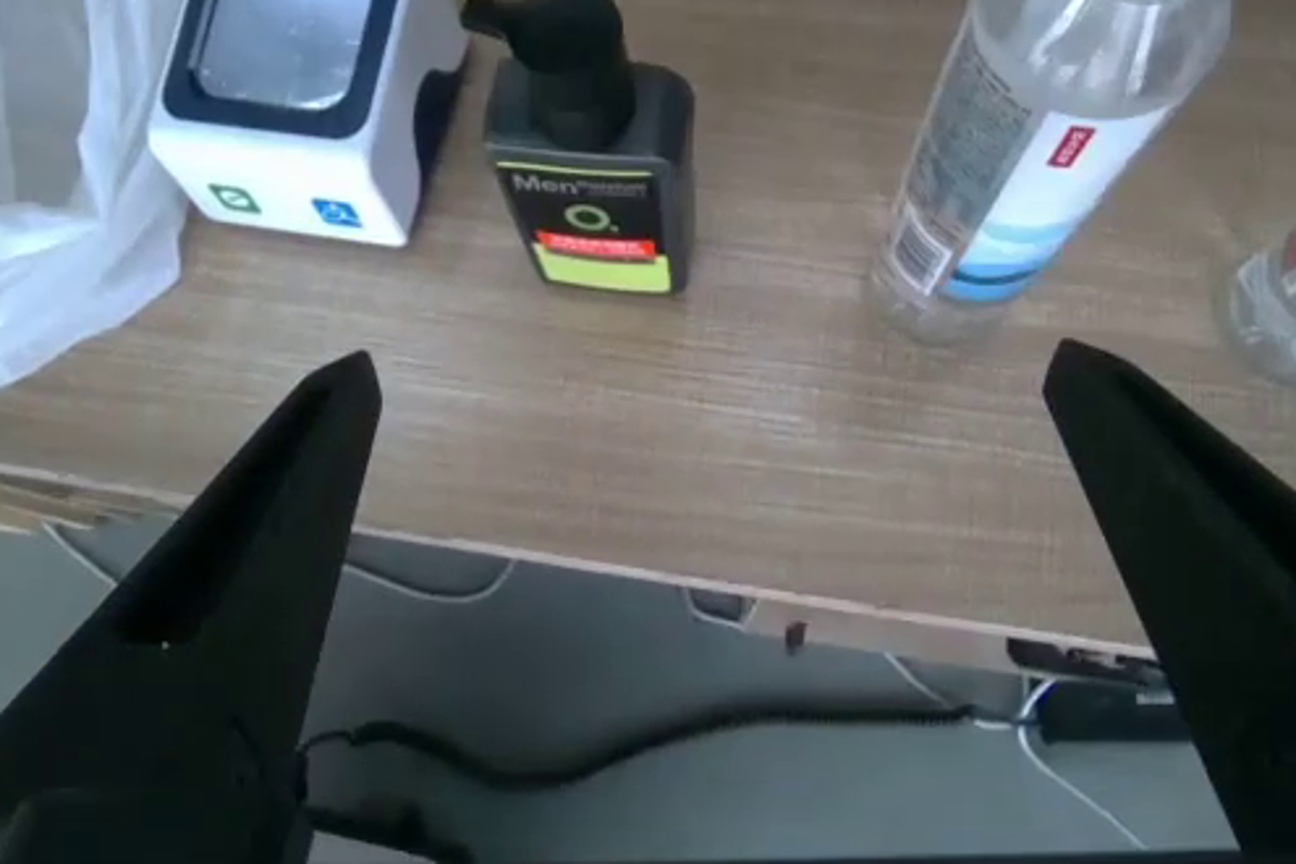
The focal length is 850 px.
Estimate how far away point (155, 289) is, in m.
0.363
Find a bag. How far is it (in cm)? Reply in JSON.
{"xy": [24, 252], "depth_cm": 31.0}
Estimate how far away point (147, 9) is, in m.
0.327
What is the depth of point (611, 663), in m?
0.992
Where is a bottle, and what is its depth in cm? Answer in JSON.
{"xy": [1095, 30], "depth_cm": 18.2}
